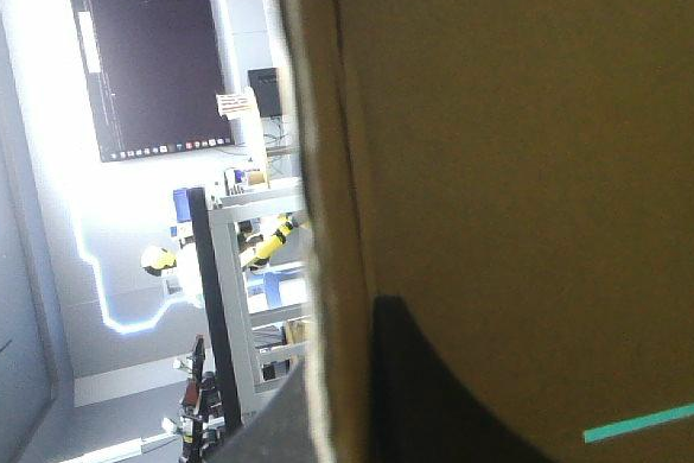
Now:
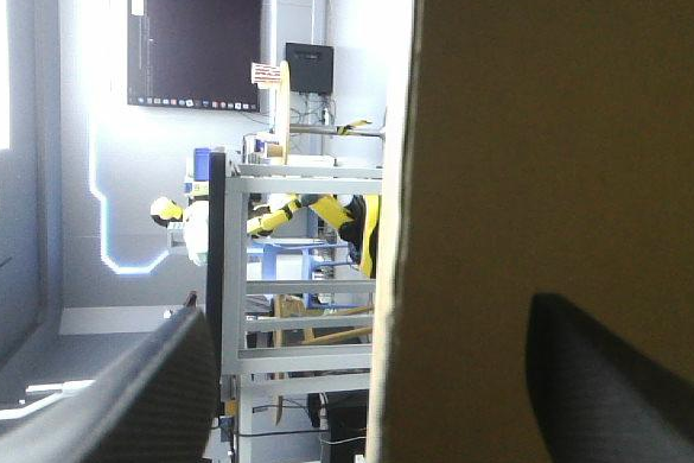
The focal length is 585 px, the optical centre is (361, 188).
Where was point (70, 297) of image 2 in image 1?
[79, 367]
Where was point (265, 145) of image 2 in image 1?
[245, 174]
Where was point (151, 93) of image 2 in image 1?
[123, 146]
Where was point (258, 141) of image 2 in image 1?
[237, 172]
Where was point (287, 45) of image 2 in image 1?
[249, 73]
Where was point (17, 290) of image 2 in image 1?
[23, 371]
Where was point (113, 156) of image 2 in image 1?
[97, 217]
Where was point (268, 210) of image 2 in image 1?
[261, 238]
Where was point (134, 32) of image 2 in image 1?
[95, 90]
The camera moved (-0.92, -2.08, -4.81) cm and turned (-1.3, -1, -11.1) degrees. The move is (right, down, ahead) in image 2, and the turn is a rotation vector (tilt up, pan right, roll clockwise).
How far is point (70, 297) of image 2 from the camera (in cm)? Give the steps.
In image 1: (79, 367)
Lens distortion: small
With the camera's turn undone = (79, 367) rotated by (1.3, 1, 11.1) degrees = (66, 296)
Parallax in x = 66 - 70 = -4 px, too small to triangulate
Estimated depth ~ 546.8 cm
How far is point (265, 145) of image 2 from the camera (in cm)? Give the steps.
In image 1: (245, 174)
Lens distortion: small
With the camera's turn undone = (245, 174) rotated by (1.3, 1, 11.1) degrees = (262, 140)
Parallax in y = 140 - 145 = -5 px, too small to triangulate
Estimated depth ~ 341.5 cm
